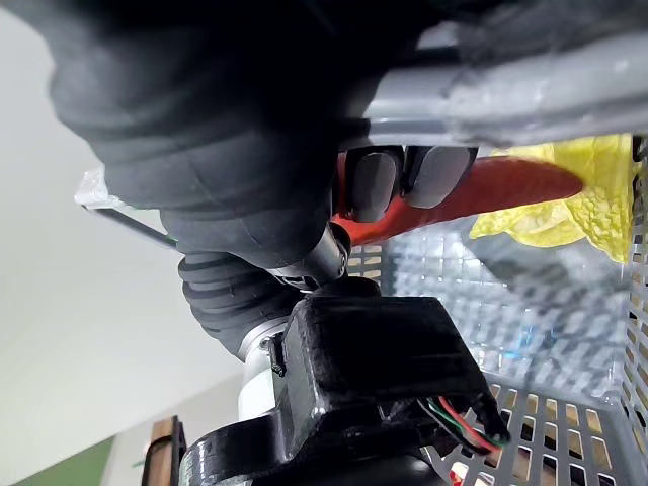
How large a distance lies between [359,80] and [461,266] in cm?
37.0

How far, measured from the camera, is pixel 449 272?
0.40 metres

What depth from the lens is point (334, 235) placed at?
0.361ft

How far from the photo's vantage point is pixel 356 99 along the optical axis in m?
0.06

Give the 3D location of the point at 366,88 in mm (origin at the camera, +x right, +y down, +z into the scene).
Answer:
(10, -34, 62)

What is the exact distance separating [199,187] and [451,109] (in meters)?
0.05

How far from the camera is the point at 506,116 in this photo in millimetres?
56

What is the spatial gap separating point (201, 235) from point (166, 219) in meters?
0.01

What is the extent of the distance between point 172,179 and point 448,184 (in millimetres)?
81

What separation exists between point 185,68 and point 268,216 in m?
0.03

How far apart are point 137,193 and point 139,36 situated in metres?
0.04

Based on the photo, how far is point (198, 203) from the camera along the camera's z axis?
0.215 ft

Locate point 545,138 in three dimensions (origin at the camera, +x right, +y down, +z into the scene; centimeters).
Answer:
(4.7, -2.3, 6.2)

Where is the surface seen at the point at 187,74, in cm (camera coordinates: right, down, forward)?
(-1.8, -2.6, 4.4)

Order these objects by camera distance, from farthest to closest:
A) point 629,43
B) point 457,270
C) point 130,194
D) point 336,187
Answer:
point 457,270
point 336,187
point 130,194
point 629,43

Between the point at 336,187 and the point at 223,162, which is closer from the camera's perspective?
the point at 223,162

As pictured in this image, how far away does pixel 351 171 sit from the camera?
0.302 feet

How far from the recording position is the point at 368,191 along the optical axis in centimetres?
9.7

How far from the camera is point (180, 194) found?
0.209 ft

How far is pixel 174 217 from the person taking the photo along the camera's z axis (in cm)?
7.5

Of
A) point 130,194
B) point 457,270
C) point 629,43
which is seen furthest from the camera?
point 457,270

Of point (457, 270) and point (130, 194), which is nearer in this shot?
point (130, 194)

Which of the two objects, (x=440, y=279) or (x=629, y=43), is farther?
(x=440, y=279)
